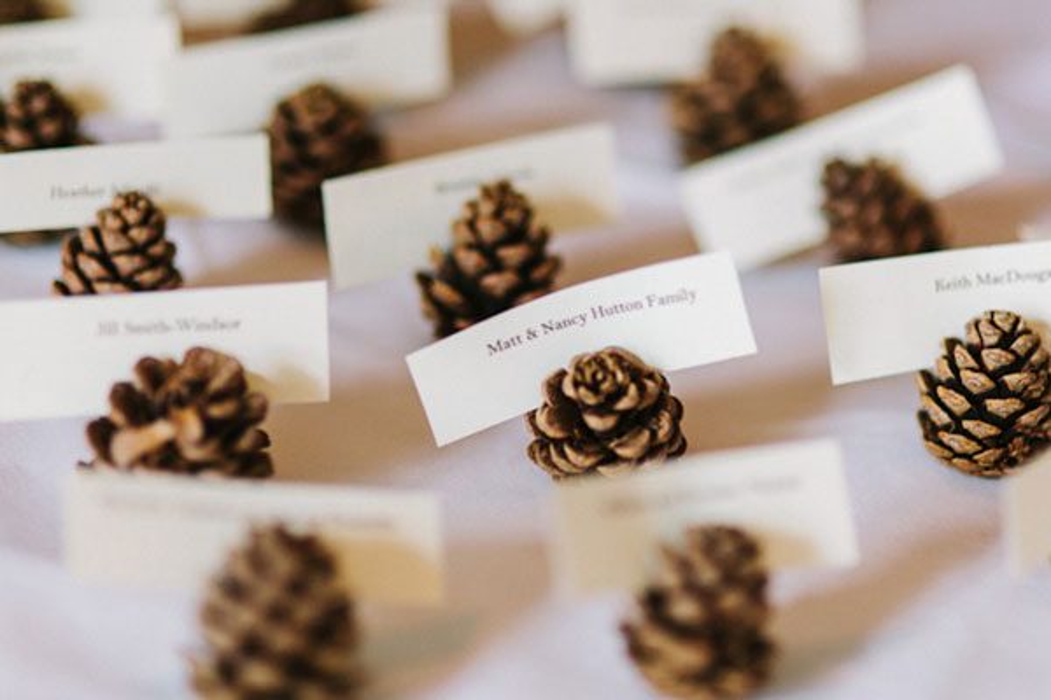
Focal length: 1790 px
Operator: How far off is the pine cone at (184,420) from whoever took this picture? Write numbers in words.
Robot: sixteen inches
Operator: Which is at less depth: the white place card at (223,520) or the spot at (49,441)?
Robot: the white place card at (223,520)
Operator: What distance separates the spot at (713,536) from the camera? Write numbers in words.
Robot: fifteen inches
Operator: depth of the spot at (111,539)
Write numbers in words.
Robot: fifteen inches
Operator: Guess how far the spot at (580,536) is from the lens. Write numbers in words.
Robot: fifteen inches
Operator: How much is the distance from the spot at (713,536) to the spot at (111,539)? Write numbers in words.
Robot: five inches
